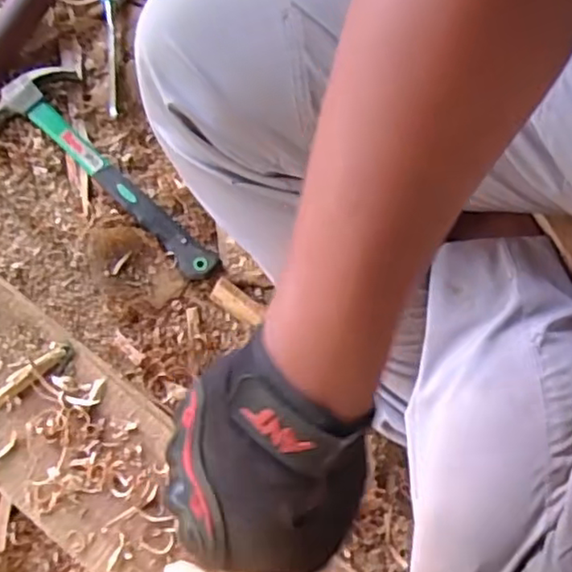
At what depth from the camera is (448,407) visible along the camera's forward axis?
426 millimetres

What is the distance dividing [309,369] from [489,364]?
0.198 m

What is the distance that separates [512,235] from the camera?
1.583 feet

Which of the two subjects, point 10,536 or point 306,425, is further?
point 10,536

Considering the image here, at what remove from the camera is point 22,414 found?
51.8 centimetres

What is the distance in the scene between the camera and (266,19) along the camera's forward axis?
40.5 centimetres

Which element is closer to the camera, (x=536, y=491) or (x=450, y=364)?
(x=536, y=491)

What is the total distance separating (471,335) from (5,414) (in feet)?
1.207

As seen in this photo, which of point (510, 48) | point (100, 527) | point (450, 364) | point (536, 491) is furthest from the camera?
point (100, 527)

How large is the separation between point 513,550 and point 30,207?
49.5cm

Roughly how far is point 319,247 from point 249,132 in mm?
185

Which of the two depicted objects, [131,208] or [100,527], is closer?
[100,527]

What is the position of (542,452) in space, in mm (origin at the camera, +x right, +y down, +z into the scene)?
(152, 99, 386)

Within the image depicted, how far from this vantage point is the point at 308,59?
0.399 metres

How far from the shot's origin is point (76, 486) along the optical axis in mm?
506

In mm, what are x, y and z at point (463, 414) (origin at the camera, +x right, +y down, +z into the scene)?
(113, 81, 412)

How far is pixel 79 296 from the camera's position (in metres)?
0.600

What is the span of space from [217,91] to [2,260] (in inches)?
12.17

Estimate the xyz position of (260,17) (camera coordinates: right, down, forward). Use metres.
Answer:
(-0.017, -0.173, 0.408)

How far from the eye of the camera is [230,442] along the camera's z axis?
0.948ft

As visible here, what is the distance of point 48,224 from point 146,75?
213 millimetres

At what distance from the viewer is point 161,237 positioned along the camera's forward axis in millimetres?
585

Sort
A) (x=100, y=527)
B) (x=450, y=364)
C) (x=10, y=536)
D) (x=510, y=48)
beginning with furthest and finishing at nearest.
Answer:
(x=10, y=536) > (x=100, y=527) > (x=450, y=364) > (x=510, y=48)
